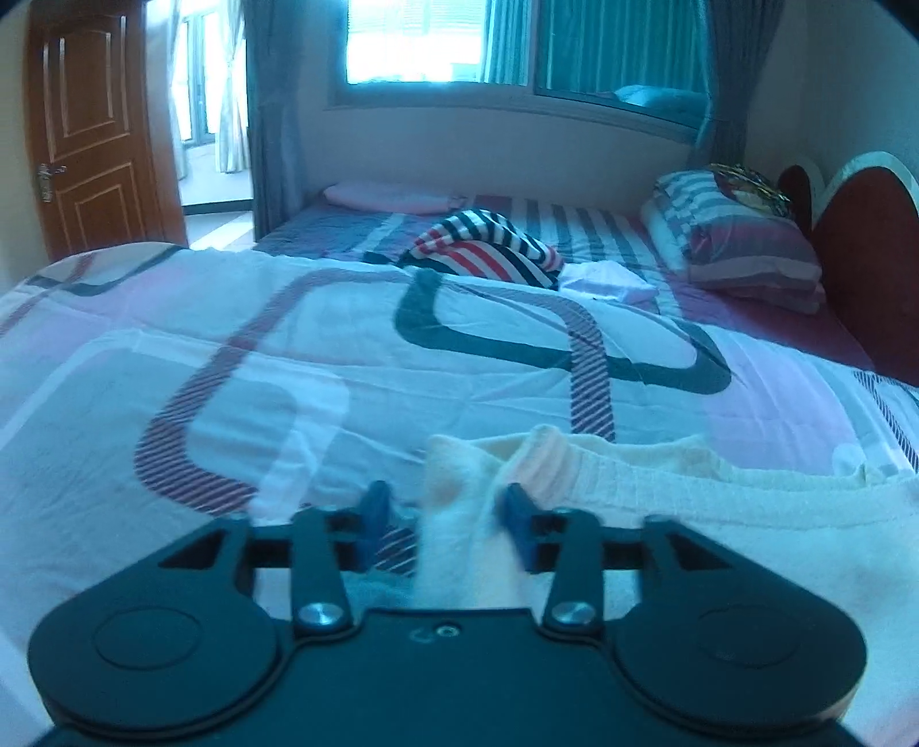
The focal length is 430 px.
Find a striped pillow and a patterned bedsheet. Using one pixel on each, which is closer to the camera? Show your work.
Striped pillow: at (474, 242), depth ~ 75.1 cm
Patterned bedsheet: at (173, 387), depth ~ 23.0 cm
Compare the depths: 23.0 < 75.1
Answer: patterned bedsheet
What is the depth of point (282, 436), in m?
0.208
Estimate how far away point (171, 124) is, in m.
1.751
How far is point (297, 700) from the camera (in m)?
0.042
